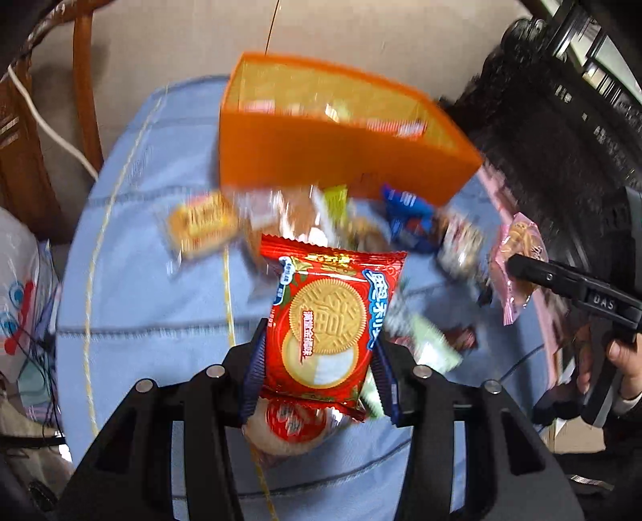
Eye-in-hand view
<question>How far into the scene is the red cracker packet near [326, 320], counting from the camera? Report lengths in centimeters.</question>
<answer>9 centimeters</answer>
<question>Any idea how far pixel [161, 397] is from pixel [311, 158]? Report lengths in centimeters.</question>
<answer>24 centimeters</answer>
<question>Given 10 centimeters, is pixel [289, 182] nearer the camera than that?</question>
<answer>no</answer>
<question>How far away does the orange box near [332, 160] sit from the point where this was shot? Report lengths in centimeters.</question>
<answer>25 centimeters</answer>
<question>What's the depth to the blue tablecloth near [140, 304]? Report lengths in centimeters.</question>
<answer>19 centimeters</answer>
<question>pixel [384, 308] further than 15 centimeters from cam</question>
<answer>no</answer>
